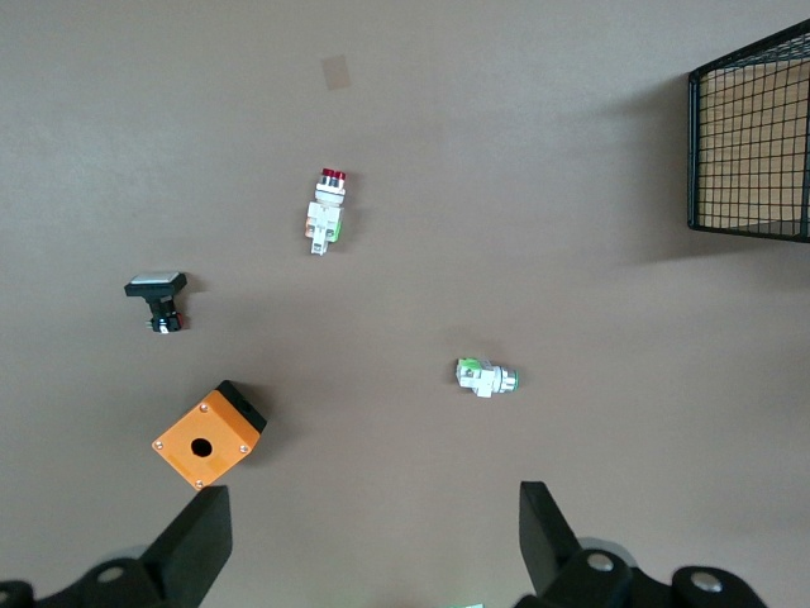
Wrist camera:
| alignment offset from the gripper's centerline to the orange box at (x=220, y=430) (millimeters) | left 179, then down 87 |
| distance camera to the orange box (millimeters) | 490 |
